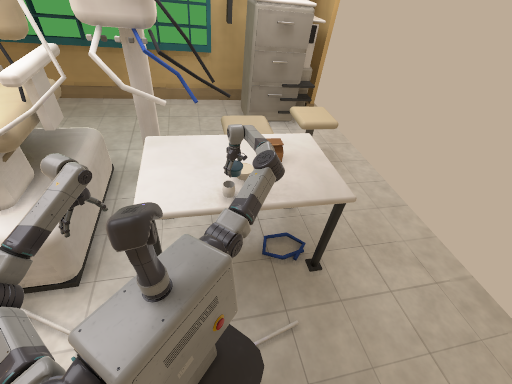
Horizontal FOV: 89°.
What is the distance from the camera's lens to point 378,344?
1.781m

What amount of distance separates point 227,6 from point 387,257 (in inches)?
148.71

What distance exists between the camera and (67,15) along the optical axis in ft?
11.307

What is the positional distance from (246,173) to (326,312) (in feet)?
3.926

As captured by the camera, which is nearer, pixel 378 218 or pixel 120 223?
pixel 120 223

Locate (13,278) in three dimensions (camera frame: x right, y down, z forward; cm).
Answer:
(-61.5, 21.9, 65.7)

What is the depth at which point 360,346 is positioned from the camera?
1.760 metres

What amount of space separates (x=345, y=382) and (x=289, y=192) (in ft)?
3.999

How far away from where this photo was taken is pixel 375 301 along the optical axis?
6.620 feet

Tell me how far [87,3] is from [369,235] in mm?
2899

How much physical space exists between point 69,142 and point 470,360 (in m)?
3.496

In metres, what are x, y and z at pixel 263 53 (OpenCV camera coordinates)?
(0.099, -1.831, 3.425)

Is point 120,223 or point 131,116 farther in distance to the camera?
point 131,116

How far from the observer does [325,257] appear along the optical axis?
2283 millimetres

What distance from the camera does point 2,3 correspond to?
168.7cm

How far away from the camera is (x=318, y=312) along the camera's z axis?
6.256 ft

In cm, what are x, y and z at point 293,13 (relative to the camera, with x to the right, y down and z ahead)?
(46.3, -220.2, 319.5)

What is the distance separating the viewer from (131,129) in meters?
3.567

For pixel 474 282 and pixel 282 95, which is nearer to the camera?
pixel 474 282

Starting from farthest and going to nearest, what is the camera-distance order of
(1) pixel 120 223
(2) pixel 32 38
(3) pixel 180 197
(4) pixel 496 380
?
(2) pixel 32 38 → (4) pixel 496 380 → (3) pixel 180 197 → (1) pixel 120 223

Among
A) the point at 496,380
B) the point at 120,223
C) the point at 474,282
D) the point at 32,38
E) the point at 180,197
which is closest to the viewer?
the point at 120,223

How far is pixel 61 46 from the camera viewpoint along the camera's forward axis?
368.3 centimetres

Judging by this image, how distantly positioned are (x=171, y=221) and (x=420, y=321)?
2184mm
